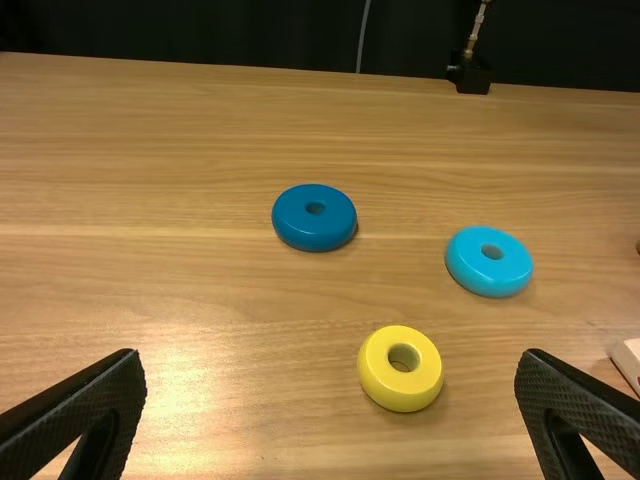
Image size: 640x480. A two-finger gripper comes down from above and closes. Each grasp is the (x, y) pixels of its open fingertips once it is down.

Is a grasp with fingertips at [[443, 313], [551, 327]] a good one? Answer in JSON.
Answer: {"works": false, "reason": "misses"}

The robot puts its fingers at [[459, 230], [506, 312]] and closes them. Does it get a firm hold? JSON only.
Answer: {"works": true}

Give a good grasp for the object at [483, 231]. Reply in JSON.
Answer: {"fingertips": [[434, 242], [540, 294]]}

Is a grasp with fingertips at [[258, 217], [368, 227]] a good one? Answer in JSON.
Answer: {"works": true}

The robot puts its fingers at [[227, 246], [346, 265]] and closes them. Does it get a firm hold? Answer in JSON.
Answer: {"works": false, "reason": "misses"}

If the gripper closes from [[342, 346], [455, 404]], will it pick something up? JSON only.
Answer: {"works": true}

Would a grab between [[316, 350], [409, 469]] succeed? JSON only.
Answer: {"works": false, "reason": "slips"}

